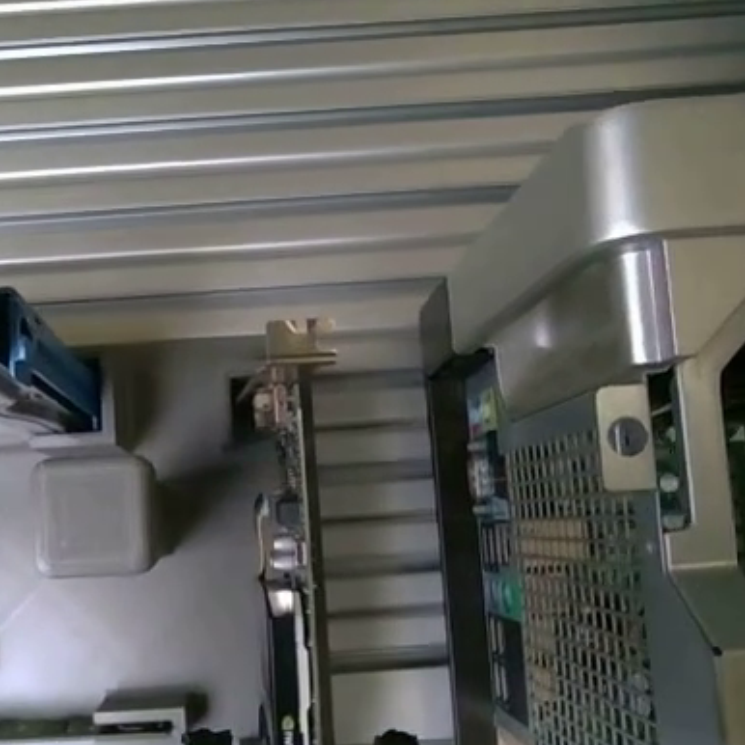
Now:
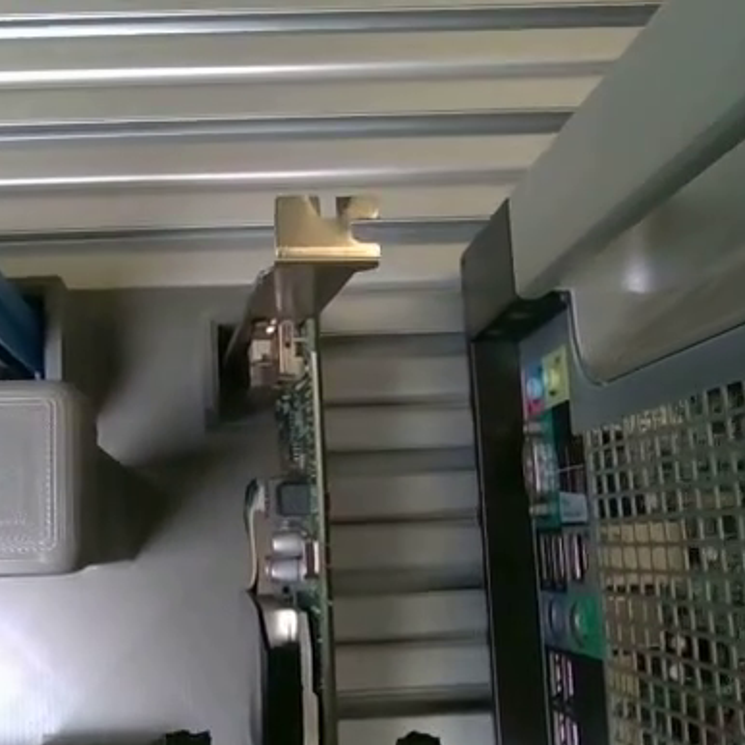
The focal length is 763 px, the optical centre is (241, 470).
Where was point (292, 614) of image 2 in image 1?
[289, 594]
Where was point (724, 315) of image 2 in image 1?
[573, 387]
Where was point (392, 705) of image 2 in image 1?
[374, 662]
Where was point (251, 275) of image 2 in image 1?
[256, 327]
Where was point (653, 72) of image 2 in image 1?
[518, 226]
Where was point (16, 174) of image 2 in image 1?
[68, 251]
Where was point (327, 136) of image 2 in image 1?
[314, 212]
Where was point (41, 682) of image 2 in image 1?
[103, 649]
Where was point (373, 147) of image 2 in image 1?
[351, 220]
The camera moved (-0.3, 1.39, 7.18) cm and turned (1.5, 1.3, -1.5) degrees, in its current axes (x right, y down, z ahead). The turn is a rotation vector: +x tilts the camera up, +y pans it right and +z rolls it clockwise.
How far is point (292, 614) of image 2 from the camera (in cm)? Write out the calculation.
Same point in image 1: (289, 594)
Lens distortion: small
With the camera's turn undone = (289, 594) rotated by (-1.5, -1.3, 1.5) degrees = (268, 615)
Parallax in x = 268 - 292 = -24 px
Pixels from centre = 268 - 241 = 27 px
Depth = (focal length * move right - pixels from centre * move ahead) / parallax = (763 * (-0.3) - 27 * 7.18) / (-24) = (-228.9 - 193.86) / (-24) = -422.76 / (-24) = 17.6 cm
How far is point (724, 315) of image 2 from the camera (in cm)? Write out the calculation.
Same point in image 1: (573, 387)
Lens distortion: small
With the camera's turn undone = (573, 387) rotated by (-1.5, -1.3, 1.5) degrees = (554, 416)
Parallax in x = 554 - 724 = -170 px
Pixels from centre = 554 - 241 = 313 px
Depth = (focal length * move right - pixels from centre * move ahead) / parallax = (763 * (-0.3) - 313 * 7.18) / (-170) = (-228.9 - 2247.34) / (-170) = -2476.24 / (-170) = 14.6 cm
